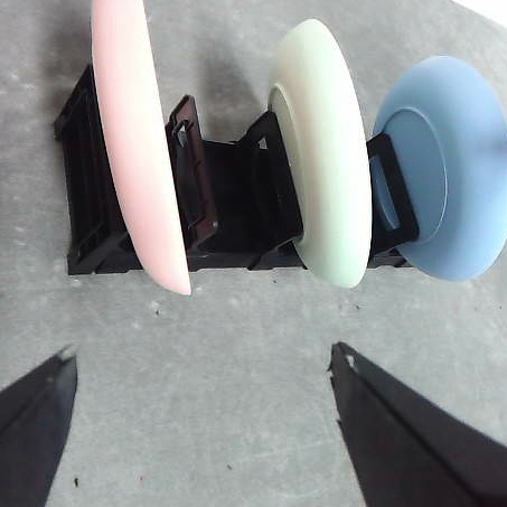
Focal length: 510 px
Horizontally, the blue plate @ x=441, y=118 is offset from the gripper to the right.
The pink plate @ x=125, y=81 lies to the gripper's left.
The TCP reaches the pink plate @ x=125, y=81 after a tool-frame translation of 3.6 cm left, 5.8 cm up and 13.0 cm forward.
